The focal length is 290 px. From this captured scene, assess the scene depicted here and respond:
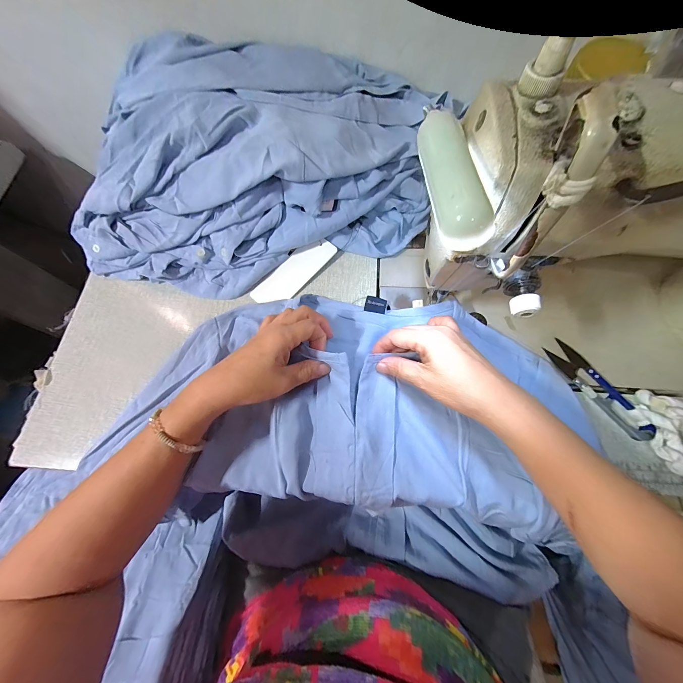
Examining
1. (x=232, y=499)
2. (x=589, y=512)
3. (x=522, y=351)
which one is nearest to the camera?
(x=589, y=512)

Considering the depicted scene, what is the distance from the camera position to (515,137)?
14.3cm

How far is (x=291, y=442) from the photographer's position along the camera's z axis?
28.7cm

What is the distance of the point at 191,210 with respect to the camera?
36.4cm

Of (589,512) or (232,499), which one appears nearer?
(589,512)

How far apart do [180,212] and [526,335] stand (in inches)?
17.40

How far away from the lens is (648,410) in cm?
28.0

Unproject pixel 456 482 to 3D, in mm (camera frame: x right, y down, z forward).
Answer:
(108, 133, 274)

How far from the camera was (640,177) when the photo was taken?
0.140 m

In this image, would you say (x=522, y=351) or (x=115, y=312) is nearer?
(x=522, y=351)

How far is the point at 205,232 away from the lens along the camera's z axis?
1.215 feet

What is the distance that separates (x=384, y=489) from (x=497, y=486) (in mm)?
106

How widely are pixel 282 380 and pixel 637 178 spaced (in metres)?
0.261

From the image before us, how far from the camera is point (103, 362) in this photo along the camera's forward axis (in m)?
0.345

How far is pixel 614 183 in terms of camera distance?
5.61 inches

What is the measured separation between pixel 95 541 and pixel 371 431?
23.7 cm

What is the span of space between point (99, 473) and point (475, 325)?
1.269 feet

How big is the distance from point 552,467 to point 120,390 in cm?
42.9

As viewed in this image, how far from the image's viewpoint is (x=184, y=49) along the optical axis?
37.9cm

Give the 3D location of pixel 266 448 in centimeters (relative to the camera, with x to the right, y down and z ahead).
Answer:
(-7.7, 10.9, 29.6)

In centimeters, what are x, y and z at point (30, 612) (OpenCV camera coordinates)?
(-21.8, 19.0, 20.3)

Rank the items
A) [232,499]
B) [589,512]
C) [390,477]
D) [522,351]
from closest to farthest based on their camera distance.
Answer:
[589,512]
[390,477]
[522,351]
[232,499]

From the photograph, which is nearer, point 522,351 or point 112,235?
point 522,351
